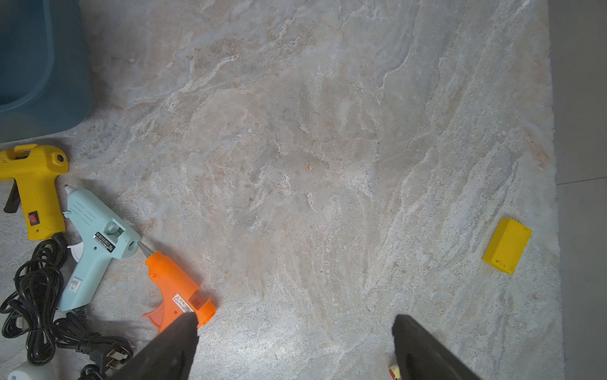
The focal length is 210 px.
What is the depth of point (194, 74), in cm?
30.6
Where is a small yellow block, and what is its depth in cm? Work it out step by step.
Pixel: (507, 244)
Opposite edges: (496, 268), (518, 222)
Span in pixels = √((518 − 496)² + (268 − 222)²) = 51 px
True span ≈ 6.4 cm
Depth = focal length × true span ÷ span in pixels = 210 × 6.4 ÷ 51 = 26.4 cm
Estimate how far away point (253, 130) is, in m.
0.30
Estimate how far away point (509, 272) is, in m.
0.27
